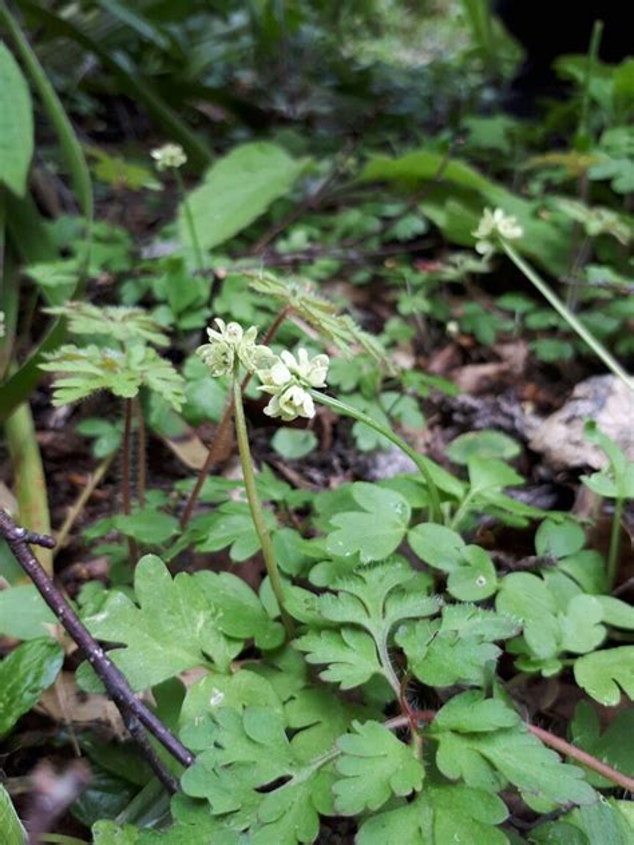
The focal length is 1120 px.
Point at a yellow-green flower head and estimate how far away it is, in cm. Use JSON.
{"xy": [232, 349], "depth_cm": 11.6}
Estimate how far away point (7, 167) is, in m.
0.178
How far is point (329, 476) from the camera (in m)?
0.180
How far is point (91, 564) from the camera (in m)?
0.157
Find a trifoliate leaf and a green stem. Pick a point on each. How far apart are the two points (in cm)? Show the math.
Trifoliate leaf: at (162, 627), depth: about 12.1 cm
Green stem: at (254, 500), depth: about 12.2 cm
Offset across the image: about 1.7 cm
Depth offset = 12.2 - 12.1 = 0.1 cm
Distance = sqrt(offset across the image^2 + depth offset^2) = sqrt(1.7^2 + 0.1^2) = 1.7 cm
